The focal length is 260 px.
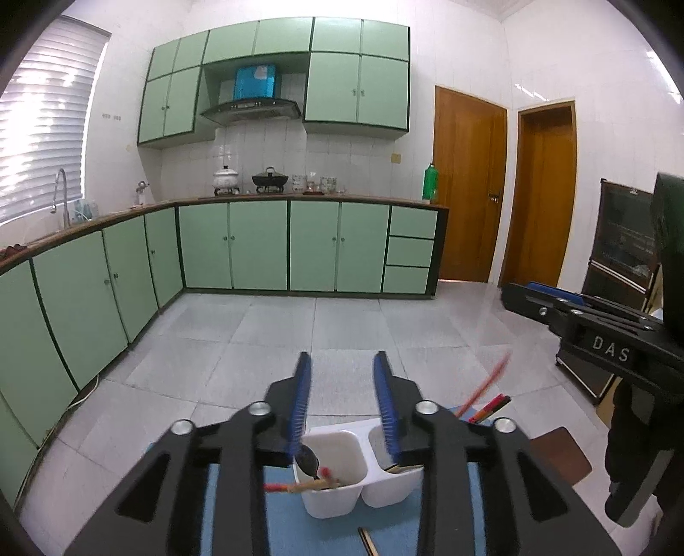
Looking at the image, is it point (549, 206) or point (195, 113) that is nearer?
point (195, 113)

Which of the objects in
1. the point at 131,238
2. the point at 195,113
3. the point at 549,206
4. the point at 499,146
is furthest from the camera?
the point at 499,146

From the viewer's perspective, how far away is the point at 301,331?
1592mm

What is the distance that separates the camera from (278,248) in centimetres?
188.3

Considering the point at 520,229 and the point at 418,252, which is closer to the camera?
the point at 418,252

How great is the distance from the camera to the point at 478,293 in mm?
2344

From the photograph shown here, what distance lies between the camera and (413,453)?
0.069 meters

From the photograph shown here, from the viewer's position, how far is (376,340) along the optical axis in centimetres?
154.2

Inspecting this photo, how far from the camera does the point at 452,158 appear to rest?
212.9 cm

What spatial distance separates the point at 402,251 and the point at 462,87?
188.7 centimetres

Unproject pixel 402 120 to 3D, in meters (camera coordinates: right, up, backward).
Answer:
(0.454, 1.269, -1.623)

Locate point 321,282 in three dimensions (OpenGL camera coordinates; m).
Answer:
(-0.156, 0.065, -2.010)

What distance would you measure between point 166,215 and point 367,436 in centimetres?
202.3

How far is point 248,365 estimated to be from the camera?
125.0cm

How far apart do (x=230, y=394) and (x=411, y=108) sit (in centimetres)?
259.0

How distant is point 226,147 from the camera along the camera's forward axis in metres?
1.992

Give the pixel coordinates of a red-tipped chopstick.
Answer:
[299,486]

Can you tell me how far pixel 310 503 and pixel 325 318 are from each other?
1540 mm

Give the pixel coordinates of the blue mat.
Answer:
(282, 530)
